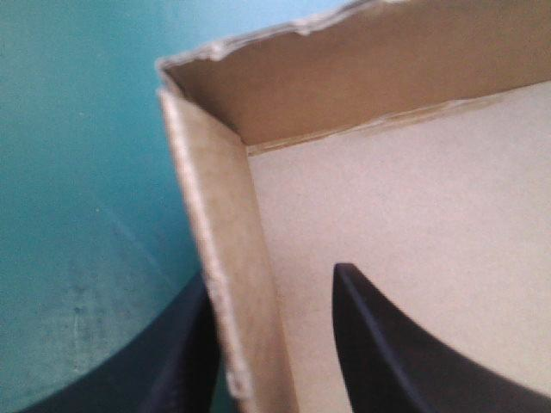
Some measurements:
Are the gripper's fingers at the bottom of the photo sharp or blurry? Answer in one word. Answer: Blurry
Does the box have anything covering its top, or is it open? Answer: The box is open, with nothing covering its top.
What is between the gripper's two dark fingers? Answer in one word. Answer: Cardboard
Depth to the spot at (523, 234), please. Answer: 0.174 meters
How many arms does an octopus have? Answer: An octopus has eight arms.
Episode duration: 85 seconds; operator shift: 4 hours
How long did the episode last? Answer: 85 seconds
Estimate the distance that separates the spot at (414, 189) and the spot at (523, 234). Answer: 0.047 meters
